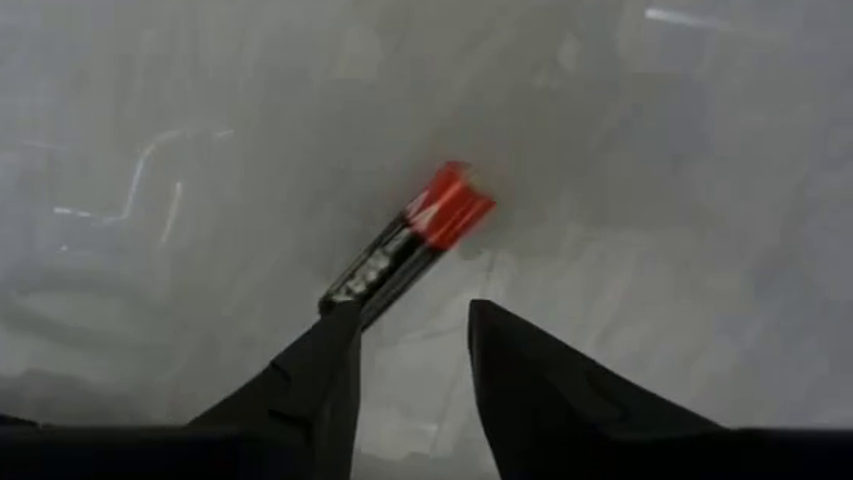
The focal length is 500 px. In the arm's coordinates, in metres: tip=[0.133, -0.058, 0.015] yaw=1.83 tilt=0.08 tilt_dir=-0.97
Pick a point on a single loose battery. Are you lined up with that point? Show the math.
Single loose battery: at (406, 245)
Going straight down, the gripper lands at: (410, 300)
Gap right in the image ≈ -0.001 m
Gap up in the image ≈ 0.016 m
Image right, in the arm's axes = (cos(yaw), sin(yaw)) = (cos(1.83), sin(1.83)) = (-0.256, 0.967)
Image up, in the arm's axes = (-sin(yaw), cos(yaw)) = (-0.967, -0.256)
Move = gap right × image right + gap up × image up = -0.001 × (-0.256, 0.967) + 0.016 × (-0.967, -0.256) = (-0.015, -0.005) m
New position = tip + move = (0.133, -0.058) + (-0.015, -0.005) = (0.118, -0.063) m
Length of the move = √((-0.015)² + (-0.005)²) = 0.016 m
Lined up (within 0.02 m)? 0.016 < 0.02, so yes
